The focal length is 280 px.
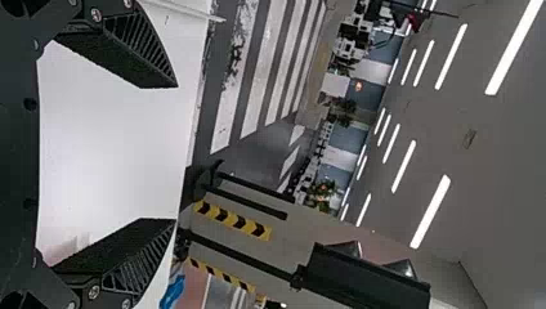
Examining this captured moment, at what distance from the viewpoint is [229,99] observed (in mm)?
2708

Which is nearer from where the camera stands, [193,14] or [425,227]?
[193,14]

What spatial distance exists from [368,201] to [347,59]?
480.8 centimetres

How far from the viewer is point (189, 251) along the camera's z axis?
2.834 meters

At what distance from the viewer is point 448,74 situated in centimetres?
529.9

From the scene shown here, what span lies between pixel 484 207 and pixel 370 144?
10208 millimetres

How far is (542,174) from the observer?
2211 mm

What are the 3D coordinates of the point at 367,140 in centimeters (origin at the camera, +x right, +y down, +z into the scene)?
(476.4, -61.9, 1408.2)

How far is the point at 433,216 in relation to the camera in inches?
152.39

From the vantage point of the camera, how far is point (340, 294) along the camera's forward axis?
65.45 inches

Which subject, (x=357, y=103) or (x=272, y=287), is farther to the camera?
(x=357, y=103)

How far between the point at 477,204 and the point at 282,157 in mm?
4279

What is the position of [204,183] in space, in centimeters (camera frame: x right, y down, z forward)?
(-66.2, 29.1, 268.0)

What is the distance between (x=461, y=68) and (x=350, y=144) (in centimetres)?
1051.8

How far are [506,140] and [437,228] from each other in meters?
1.411

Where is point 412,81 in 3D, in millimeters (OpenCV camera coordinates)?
(4188, -2150, 8340)

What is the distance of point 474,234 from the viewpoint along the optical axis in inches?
110.58

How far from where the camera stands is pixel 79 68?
362 mm

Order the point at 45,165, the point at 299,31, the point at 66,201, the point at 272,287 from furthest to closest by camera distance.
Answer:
the point at 299,31 > the point at 272,287 > the point at 66,201 > the point at 45,165

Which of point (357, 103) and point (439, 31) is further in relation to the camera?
point (357, 103)

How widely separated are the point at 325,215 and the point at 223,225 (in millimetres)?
1175

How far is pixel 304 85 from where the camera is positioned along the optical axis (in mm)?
6266

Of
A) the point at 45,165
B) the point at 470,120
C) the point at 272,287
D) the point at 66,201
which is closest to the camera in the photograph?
the point at 45,165
